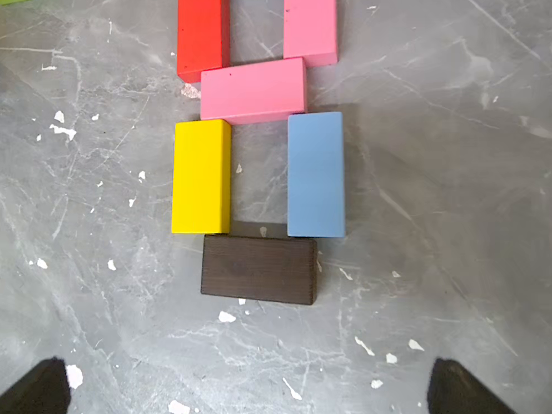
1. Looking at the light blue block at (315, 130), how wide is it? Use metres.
0.028 meters.
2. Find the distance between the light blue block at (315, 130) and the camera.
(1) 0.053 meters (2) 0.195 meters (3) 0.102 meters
(2) 0.195 meters
